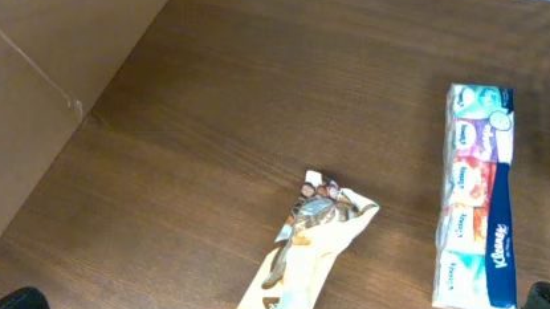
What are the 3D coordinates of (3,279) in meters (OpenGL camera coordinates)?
(-0.356, -0.164, -0.589)

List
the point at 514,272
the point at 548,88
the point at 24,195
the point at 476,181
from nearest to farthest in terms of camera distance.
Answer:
the point at 514,272
the point at 476,181
the point at 548,88
the point at 24,195

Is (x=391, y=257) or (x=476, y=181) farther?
(x=391, y=257)

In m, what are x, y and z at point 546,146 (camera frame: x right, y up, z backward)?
(0.344, 0.010, -0.517)

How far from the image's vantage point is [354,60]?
64.1 cm

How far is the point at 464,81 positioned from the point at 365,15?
195 mm

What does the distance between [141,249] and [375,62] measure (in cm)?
41.7

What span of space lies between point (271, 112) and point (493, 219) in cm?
33.0

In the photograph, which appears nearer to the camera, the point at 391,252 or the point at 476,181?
the point at 476,181

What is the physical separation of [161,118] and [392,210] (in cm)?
36.6

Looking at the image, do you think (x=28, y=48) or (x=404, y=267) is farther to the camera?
(x=28, y=48)

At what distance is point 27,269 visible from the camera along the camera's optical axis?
0.59 metres

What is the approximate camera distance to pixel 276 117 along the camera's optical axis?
0.62m

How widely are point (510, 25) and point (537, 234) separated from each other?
1.049 feet

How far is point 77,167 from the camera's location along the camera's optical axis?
0.65 metres

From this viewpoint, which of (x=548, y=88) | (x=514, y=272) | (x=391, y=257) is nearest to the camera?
(x=514, y=272)

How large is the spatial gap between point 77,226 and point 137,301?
5.76 inches

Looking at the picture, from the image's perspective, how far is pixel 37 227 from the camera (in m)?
0.62

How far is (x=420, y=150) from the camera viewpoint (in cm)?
55.0

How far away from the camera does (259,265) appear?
1.719ft

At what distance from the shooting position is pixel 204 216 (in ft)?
1.87

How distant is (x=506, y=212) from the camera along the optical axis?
431 millimetres

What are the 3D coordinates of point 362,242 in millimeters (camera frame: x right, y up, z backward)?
(106, -105, -511)
